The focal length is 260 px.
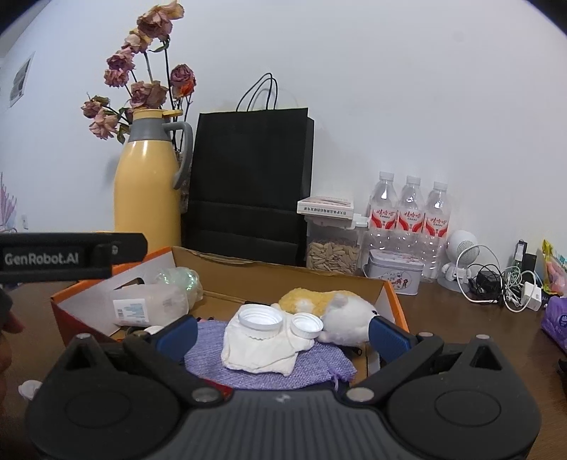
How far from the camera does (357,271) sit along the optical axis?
1.655ft

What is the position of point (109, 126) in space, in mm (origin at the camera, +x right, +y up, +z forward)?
(-391, 287, 442)

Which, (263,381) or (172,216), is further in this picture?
(172,216)

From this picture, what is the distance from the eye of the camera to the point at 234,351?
204 mm

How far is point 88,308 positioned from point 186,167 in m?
0.298

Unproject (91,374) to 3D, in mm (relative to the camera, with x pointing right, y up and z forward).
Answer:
(-53, -33, 53)

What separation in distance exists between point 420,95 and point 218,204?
52.6 centimetres

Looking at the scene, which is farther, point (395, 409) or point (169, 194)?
point (169, 194)

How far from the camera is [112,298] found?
0.261 meters

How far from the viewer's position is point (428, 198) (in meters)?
0.512

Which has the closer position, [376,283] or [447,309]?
[376,283]

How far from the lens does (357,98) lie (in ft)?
1.662

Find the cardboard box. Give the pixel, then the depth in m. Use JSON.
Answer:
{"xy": [354, 280], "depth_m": 0.332}

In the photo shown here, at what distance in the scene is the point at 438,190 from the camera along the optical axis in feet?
1.615

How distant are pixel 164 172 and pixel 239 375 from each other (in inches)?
14.96

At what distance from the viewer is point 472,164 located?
474 mm

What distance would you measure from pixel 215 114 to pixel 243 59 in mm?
208

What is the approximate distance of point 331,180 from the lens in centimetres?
57.3
